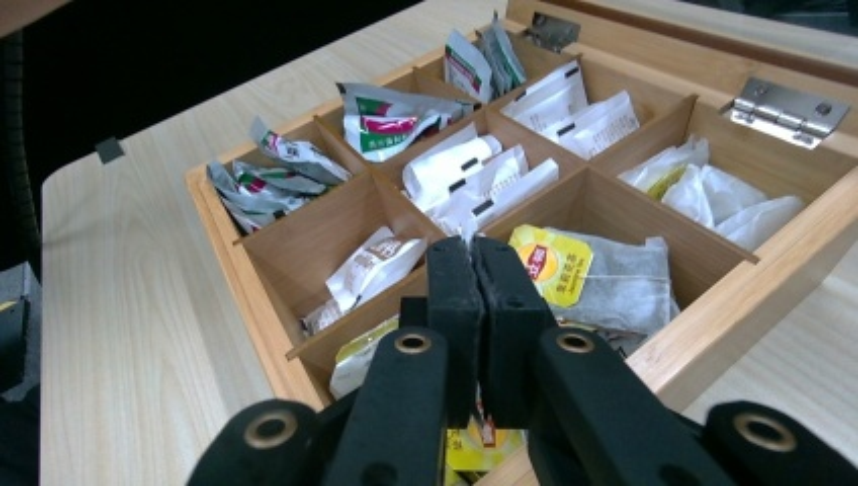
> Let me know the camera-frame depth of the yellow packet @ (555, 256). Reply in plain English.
The range from the camera to the yellow packet @ (555, 256) is 17.0 cm.
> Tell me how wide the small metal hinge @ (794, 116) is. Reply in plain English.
For the small metal hinge @ (794, 116), the width is 2.2 cm.
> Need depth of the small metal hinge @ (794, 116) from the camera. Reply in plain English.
The distance between the lens and the small metal hinge @ (794, 116) is 18.4 cm.
